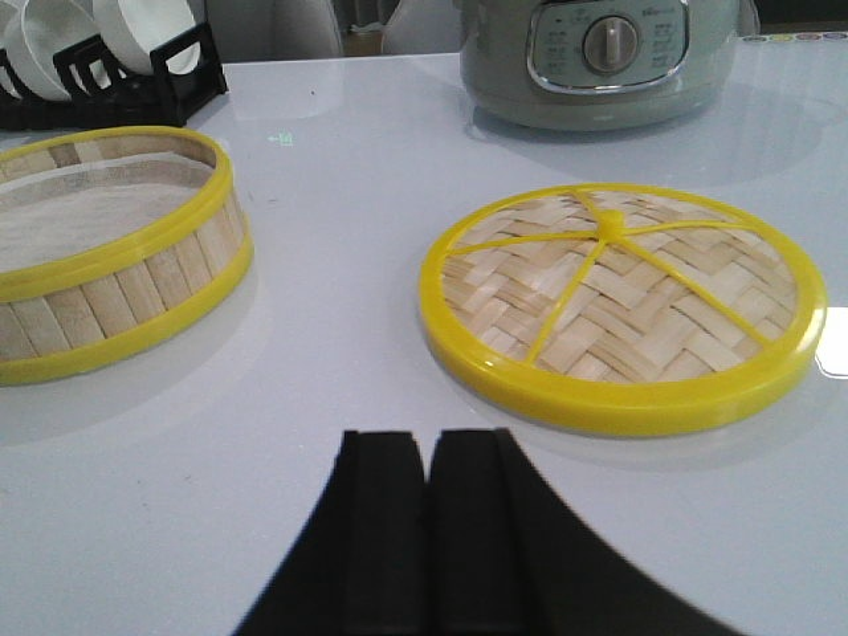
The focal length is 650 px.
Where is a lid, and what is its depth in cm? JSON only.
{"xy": [622, 301], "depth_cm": 32.5}
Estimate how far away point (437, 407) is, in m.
0.325
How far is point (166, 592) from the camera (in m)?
0.258
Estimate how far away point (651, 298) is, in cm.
32.5
